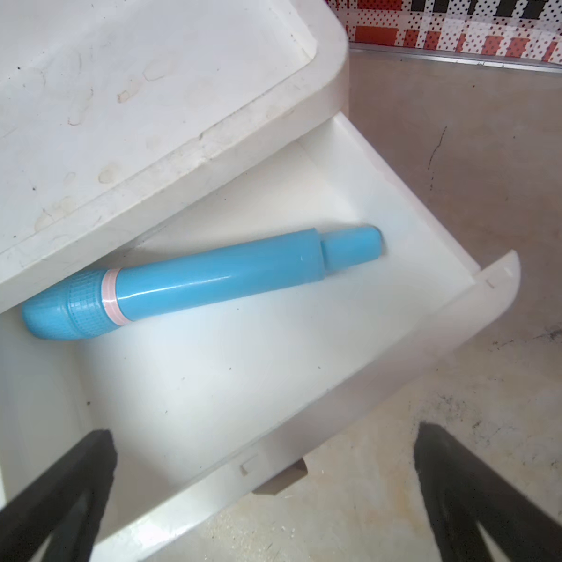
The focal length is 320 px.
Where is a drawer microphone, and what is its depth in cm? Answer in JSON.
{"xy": [211, 277], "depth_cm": 19.6}
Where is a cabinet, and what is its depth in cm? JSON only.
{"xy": [100, 98], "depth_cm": 20.5}
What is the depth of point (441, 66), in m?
0.449
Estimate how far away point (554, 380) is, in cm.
29.5
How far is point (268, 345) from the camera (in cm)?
20.2
